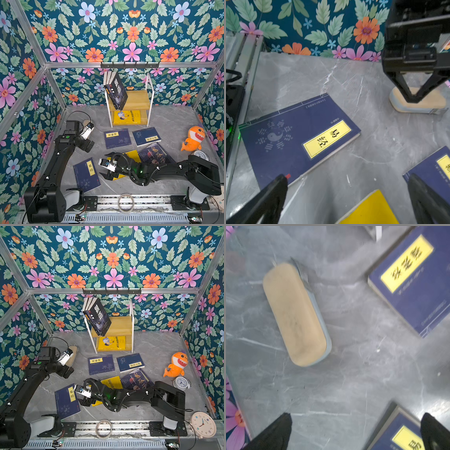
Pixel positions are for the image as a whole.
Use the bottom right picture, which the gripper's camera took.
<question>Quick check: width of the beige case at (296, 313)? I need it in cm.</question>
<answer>7.4 centimetres</answer>
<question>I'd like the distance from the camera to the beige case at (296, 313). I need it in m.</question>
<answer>0.219 metres</answer>
